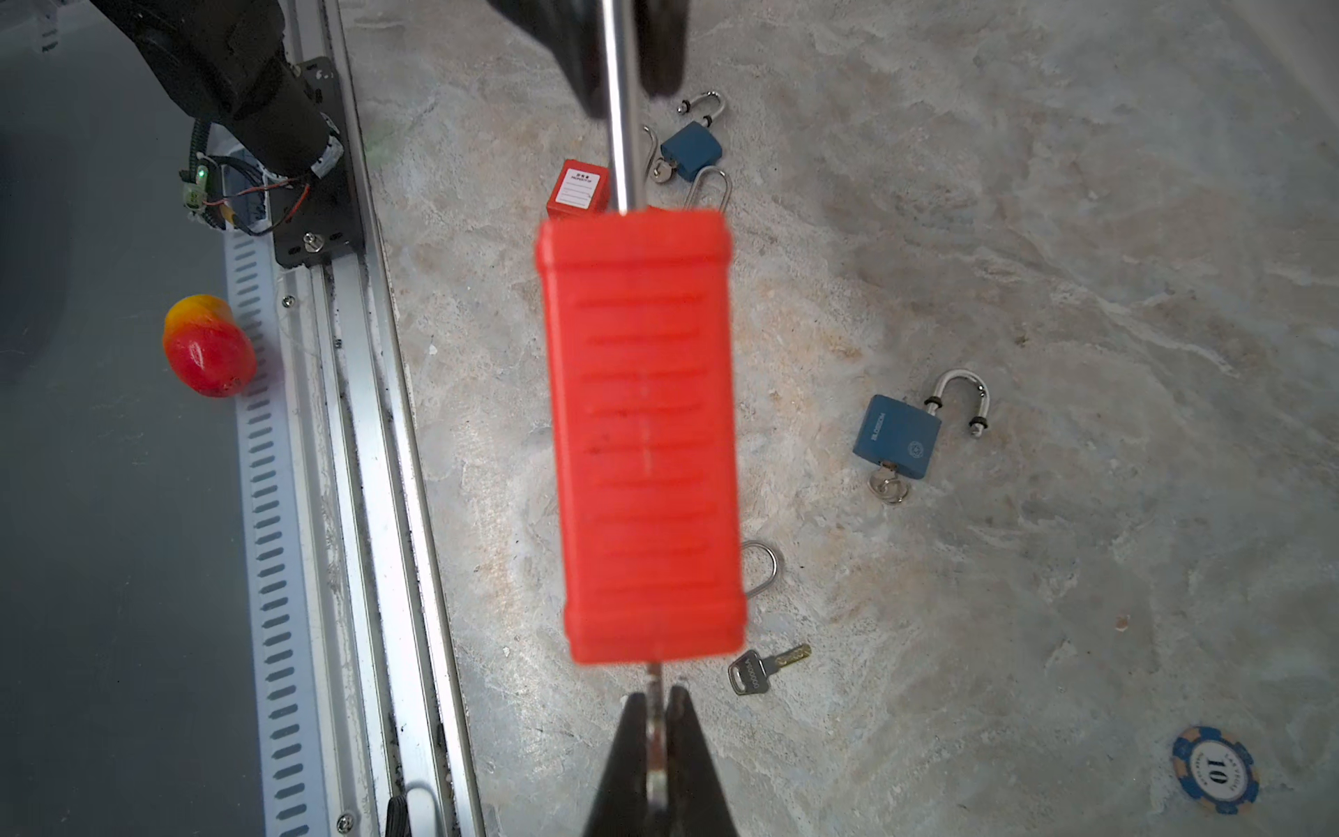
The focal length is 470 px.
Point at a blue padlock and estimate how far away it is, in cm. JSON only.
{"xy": [690, 149], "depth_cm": 37.6}
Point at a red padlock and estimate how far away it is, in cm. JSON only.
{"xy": [579, 196], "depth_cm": 36.6}
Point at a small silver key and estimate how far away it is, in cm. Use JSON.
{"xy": [750, 669], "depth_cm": 29.4}
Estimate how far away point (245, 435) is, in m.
0.359
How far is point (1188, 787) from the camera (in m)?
0.262
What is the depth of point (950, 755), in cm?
27.5
